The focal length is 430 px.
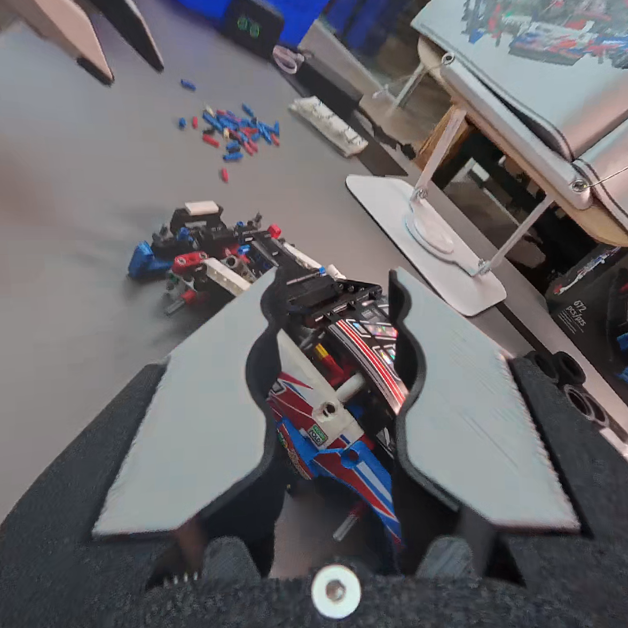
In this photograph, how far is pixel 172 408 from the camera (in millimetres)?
84

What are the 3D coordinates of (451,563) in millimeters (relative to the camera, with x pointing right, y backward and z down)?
(19, -57, 33)

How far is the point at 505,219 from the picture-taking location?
3.562 m

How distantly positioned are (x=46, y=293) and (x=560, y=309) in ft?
2.004

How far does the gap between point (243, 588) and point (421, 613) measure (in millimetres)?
21

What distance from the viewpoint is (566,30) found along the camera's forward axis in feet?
1.267

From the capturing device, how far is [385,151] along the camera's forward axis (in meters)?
0.679

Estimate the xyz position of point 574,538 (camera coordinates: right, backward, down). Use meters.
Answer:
(0.037, -0.059, 0.032)

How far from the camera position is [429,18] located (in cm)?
46.3

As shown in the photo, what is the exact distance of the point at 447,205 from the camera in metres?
0.679

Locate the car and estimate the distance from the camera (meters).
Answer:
[327,390], 0.202 meters

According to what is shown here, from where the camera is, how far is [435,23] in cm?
45.7

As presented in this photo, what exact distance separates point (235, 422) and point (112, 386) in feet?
0.525

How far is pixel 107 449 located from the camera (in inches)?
3.00
